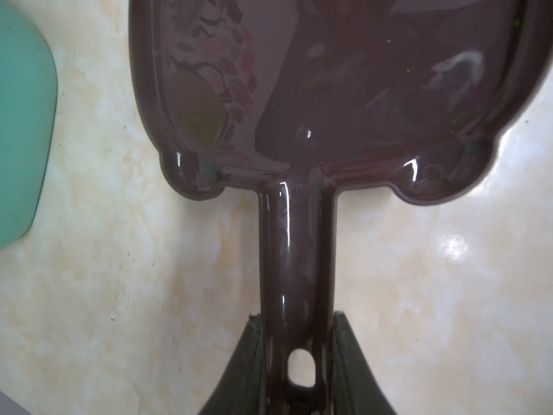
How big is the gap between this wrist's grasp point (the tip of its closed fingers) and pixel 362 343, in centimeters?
6.1

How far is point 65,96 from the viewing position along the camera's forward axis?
0.580 feet

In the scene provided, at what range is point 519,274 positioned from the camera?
101 millimetres

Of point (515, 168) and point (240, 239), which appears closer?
point (515, 168)

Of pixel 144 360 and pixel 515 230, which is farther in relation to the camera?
pixel 144 360

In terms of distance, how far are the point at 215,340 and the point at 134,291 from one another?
2.81 inches

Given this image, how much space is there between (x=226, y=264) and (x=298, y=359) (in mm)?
91

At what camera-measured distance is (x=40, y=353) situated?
0.761 feet

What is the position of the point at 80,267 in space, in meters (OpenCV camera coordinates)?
(-0.155, 0.044, 0.198)

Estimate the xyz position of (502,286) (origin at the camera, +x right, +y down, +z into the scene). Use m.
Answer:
(0.108, 0.035, 0.104)

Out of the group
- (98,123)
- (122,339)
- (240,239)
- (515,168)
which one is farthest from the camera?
(122,339)

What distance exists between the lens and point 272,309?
86 mm

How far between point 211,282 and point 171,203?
0.055m

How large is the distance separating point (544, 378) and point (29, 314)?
1.217ft

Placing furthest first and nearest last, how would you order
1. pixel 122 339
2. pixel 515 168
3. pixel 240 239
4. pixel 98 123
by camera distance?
1. pixel 122 339
2. pixel 98 123
3. pixel 240 239
4. pixel 515 168

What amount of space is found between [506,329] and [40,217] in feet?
1.060

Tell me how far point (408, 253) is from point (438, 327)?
0.129ft

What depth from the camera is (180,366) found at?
0.588ft

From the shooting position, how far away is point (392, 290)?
121 mm

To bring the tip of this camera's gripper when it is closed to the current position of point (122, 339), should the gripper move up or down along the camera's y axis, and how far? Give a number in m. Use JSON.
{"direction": "down", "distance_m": 0.049}

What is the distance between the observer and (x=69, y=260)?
201 mm

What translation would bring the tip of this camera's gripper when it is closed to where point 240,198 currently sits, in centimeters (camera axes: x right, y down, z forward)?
(-2.8, -5.3, 4.7)

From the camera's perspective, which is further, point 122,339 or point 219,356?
point 122,339

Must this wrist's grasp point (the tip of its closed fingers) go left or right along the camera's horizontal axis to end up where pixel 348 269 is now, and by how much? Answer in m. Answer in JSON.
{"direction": "right", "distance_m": 0.034}

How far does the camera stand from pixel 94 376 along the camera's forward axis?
21.2cm

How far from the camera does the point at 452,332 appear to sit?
0.375 feet

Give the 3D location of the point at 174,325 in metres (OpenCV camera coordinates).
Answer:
(-0.072, 0.079, 0.175)
